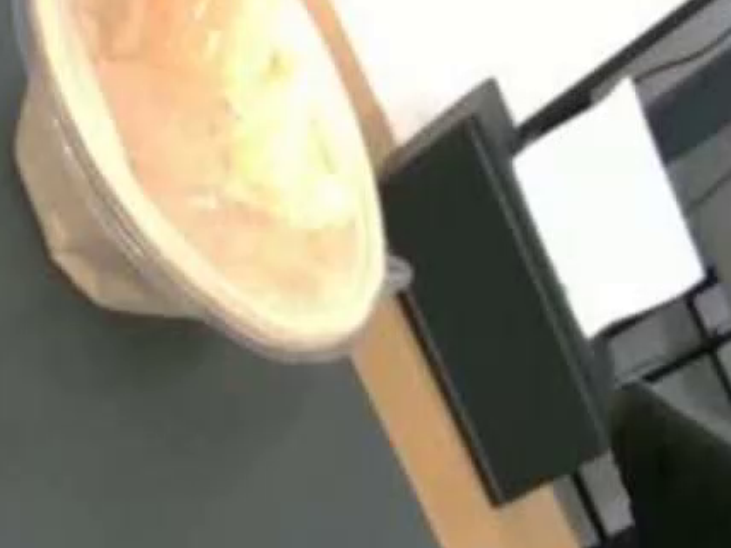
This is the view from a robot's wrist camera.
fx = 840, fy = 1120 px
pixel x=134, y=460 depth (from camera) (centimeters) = 30.1
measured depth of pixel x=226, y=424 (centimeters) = 36.0
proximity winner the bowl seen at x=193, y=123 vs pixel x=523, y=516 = bowl seen at x=193, y=123
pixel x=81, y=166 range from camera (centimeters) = 23.2
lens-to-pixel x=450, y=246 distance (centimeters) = 57.1
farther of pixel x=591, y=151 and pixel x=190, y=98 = pixel x=591, y=151
